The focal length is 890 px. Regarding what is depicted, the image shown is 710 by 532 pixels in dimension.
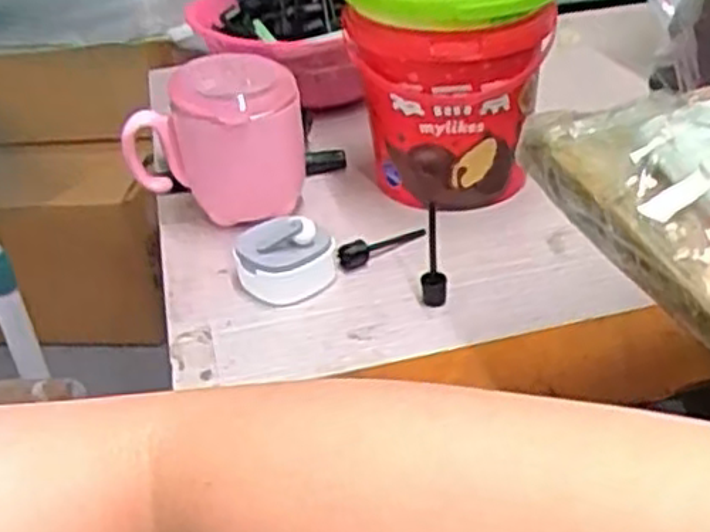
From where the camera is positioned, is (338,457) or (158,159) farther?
(158,159)

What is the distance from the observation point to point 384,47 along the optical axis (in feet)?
1.75

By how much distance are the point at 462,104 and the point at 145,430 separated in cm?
38.6

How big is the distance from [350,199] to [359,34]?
12.4 centimetres

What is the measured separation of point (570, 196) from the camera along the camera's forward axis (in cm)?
33.7

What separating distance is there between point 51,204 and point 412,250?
1.15m

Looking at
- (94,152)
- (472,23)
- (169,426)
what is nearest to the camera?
(169,426)

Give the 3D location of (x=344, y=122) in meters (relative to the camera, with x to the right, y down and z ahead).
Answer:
(-0.008, -0.117, 0.727)

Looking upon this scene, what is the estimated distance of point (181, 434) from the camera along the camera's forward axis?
193mm

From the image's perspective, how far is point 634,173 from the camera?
31.9 cm

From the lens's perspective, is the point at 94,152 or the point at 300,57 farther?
the point at 94,152

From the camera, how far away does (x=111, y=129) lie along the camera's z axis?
1.45 metres

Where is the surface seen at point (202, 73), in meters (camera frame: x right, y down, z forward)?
(-0.093, -0.118, 0.552)

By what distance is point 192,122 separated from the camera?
0.55m

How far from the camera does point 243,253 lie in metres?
0.52

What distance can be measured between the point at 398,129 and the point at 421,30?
70 millimetres

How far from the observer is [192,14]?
72.9cm

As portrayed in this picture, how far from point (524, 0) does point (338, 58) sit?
0.21m

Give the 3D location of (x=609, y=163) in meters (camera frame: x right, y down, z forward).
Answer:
(0.097, -0.039, 0.331)

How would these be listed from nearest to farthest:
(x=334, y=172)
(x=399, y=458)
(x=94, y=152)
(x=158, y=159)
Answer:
(x=399, y=458) → (x=334, y=172) → (x=158, y=159) → (x=94, y=152)

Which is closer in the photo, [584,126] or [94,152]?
[584,126]

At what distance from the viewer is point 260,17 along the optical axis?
730 mm

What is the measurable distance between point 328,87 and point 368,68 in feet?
0.54
